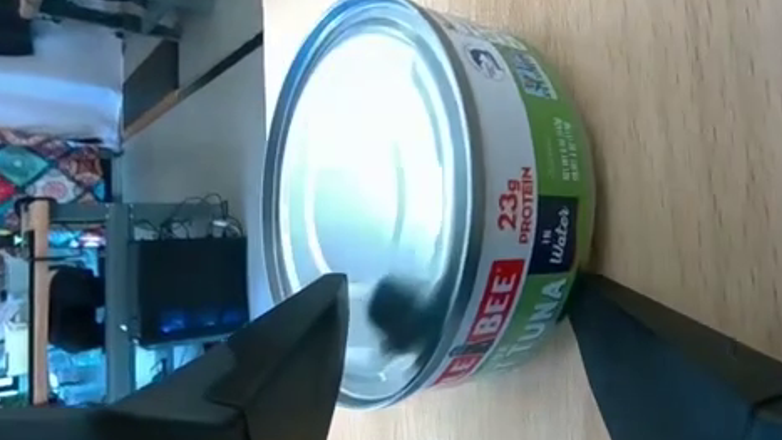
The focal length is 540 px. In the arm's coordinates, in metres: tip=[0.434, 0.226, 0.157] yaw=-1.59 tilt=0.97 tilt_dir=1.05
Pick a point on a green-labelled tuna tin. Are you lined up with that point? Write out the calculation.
Green-labelled tuna tin: pixel (432, 183)
Spot straight below the gripper: (469, 300)
Gap right in the picture ≈ 0.011 m, ignoring height (the point only appears left of the landing spot because of the viewpoint)
Gap up in the picture ≈ 0.021 m
Picture right, in the arm's axes = (cos(yaw), sin(yaw)) = (cos(-1.59), sin(-1.59)) = (-0.019, -1.000)
Picture up, in the arm's axes = (-sin(yaw), cos(yaw)) = (1.000, -0.019)
Move = gap right * picture right + gap up * picture up = 0.011 * (-0.019, -1.000) + 0.021 * (1.000, -0.019) = (0.021, -0.011) m
New position = tip + move = (0.434, 0.226) + (0.021, -0.011) = (0.455, 0.215) m
Length of the move = sqrt(0.021^2 + (-0.011)^2) = 0.024 m
Lined up (within 0.02 m)? 0.024 >= 0.02, so no
